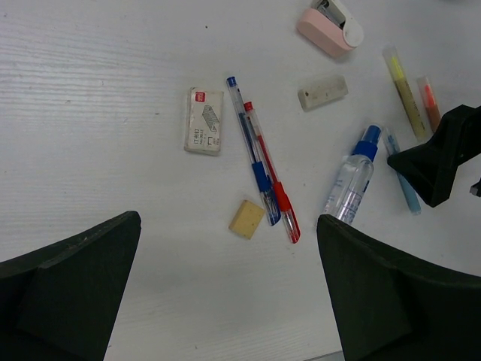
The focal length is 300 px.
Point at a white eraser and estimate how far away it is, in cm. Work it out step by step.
Location: (331, 88)
Endpoints: (319, 81), (327, 102)
Apparent size = √((327 - 319)² + (102 - 81)²) = 22 px
Actual size ≈ 2.2 cm
Depth = focal length · actual size / apparent size = 300 · 2.2 / 22 = 30.0 cm
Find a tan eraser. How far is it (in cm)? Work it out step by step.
Location: (248, 218)
Endpoints: (239, 234), (255, 205)
Apparent size = √((255 - 239)² + (234 - 205)²) = 33 px
Actual size ≈ 3.2 cm
Depth = focal length · actual size / apparent size = 300 · 3.2 / 33 = 29.1 cm
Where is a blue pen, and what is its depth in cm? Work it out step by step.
Location: (264, 183)
Endpoints: (232, 76), (276, 223)
Apparent size = √((276 - 232)² + (223 - 76)²) = 153 px
Actual size ≈ 14.8 cm
Depth = focal length · actual size / apparent size = 300 · 14.8 / 153 = 29.0 cm
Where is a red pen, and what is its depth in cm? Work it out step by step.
Location: (289, 218)
Endpoints: (249, 102), (297, 242)
Apparent size = √((297 - 249)² + (242 - 102)²) = 148 px
Actual size ≈ 14.8 cm
Depth = focal length · actual size / apparent size = 300 · 14.8 / 148 = 30.0 cm
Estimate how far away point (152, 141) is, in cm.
25.8
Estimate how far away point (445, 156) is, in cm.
25.5
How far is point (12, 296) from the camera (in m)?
0.07
